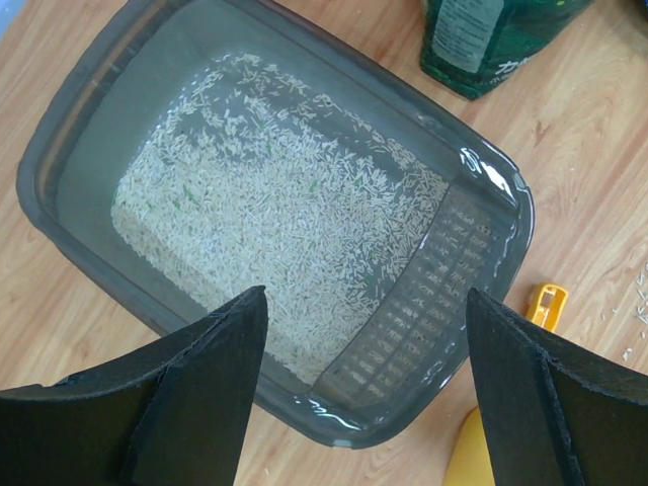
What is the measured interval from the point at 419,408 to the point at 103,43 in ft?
1.120

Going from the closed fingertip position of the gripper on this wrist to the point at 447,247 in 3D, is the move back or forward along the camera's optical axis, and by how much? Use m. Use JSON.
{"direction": "forward", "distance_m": 0.164}

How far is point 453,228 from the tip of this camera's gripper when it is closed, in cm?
18.5

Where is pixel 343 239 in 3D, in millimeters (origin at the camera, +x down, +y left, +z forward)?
(-3, -18, 392)

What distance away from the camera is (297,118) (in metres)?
0.412

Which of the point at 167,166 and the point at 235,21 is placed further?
the point at 167,166

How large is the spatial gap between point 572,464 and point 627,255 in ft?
1.198

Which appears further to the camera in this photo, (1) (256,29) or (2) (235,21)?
(2) (235,21)

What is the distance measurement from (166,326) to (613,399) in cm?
30.2

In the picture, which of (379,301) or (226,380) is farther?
(379,301)

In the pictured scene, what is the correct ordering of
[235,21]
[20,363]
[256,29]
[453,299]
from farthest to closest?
[20,363]
[235,21]
[256,29]
[453,299]

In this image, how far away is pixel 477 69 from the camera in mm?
334

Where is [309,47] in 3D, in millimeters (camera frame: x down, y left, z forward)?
(-139, 10, 314)

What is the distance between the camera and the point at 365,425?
0.304 m

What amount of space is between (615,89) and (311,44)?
27.8cm

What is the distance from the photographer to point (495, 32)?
11.55 inches

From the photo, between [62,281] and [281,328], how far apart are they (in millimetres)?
218

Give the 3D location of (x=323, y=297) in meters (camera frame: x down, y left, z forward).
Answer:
(0.048, 0.000, 0.389)

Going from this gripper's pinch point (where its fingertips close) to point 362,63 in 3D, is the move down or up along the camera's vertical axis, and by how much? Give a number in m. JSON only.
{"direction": "up", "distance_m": 0.151}

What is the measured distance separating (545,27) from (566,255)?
18.7cm

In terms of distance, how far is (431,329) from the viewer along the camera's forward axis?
30.8 cm

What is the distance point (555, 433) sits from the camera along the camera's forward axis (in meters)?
0.074

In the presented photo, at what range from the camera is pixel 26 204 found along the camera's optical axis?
324 mm

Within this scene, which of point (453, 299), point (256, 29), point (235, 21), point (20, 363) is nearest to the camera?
point (453, 299)

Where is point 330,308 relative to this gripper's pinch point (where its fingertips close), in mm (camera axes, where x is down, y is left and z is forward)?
(39, 8, 239)

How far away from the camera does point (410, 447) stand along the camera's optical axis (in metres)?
0.371

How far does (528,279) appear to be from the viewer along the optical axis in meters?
0.368
